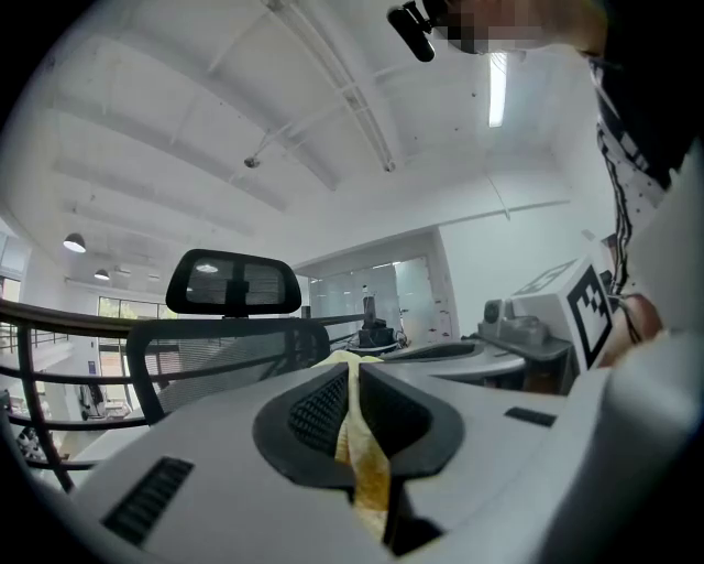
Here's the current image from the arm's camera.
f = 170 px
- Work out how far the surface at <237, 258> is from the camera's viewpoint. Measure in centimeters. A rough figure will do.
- ~43 cm.
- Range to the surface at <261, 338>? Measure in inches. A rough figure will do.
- ~16 in.
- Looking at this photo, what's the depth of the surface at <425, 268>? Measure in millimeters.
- ~4049 mm.
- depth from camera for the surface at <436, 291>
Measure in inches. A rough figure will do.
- ~140 in.
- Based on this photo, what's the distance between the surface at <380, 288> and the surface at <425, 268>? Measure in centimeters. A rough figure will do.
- ~134 cm.
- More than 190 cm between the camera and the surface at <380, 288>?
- Yes.
